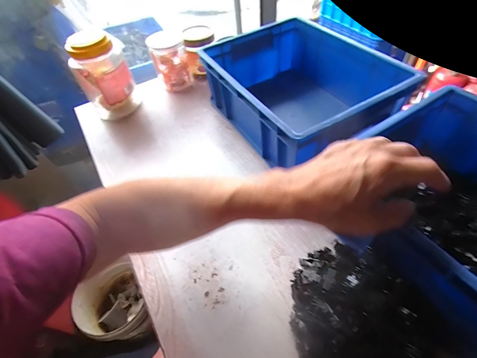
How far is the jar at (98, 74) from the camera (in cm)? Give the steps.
Edge pixels: (88, 28), (116, 120)
True size ≈ 21.2 cm
Apparent size = √((116 − 88)² + (120 − 28)²) = 96 px
Focal length ≈ 260 px
Distance from the camera = focal length × true size / apparent size = 260 × 21.2 / 96 = 57.4 cm
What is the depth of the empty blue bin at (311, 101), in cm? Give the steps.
Edge pixels: (262, 158), (423, 72)
True size ≈ 37.0 cm
Apparent size = √((423 − 262)² + (158 − 72)²) = 183 px
Distance from the camera = focal length × true size / apparent size = 260 × 37.0 / 183 = 52.6 cm
